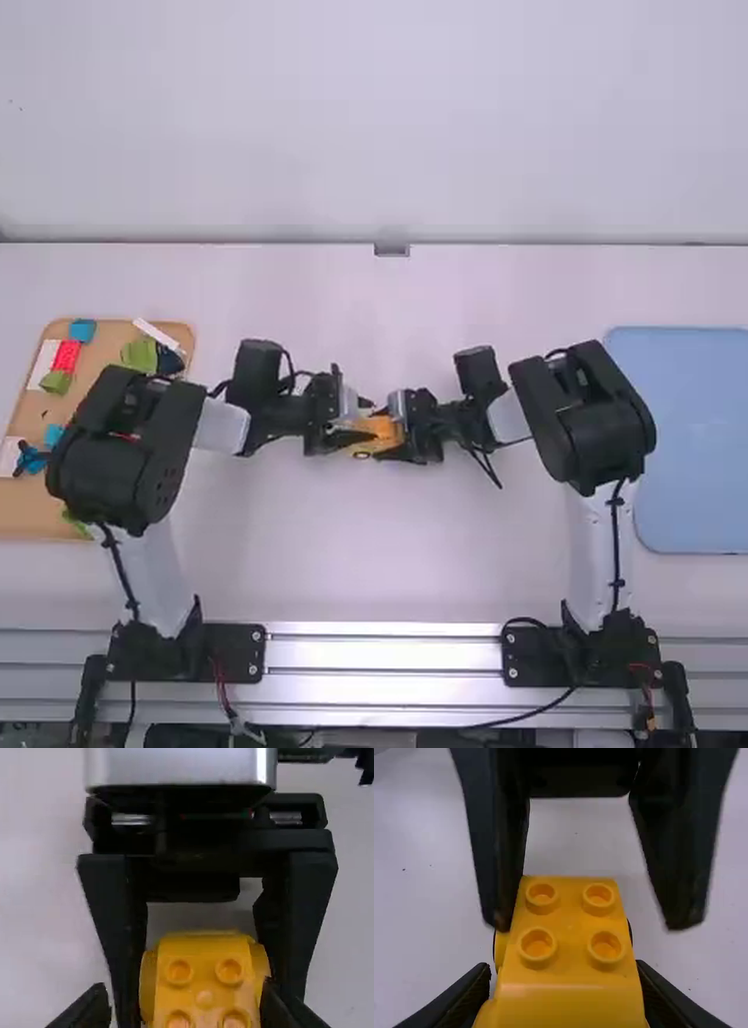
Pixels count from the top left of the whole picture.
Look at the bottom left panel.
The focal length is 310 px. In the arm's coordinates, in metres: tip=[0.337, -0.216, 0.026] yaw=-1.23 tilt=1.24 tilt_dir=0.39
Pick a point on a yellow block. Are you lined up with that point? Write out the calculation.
Yellow block: at (205, 995)
Where the gripper would land if lowered straight down: (188, 1009)
Offset right in the picture ≈ 0.006 m
Offset up in the picture ≈ 0.004 m
Picture right, in the arm's axes = (cos(yaw), sin(yaw)) = (cos(-1.23), sin(-1.23)) = (0.334, -0.942)
Picture up, in the arm's axes = (-sin(yaw), cos(yaw)) = (0.942, 0.334)
Move = offset right × picture right + offset up × picture up = 0.006 × (0.334, -0.942) + 0.004 × (0.942, 0.334) = (0.006, -0.004) m
Goal = tip + move = (0.337, -0.216) + (0.006, -0.004) = (0.343, -0.220) m
Distance to move = √(0.006² + (-0.004)²) = 0.007 m
Lined up (within 0.02 m)? 0.007 < 0.02, so yes
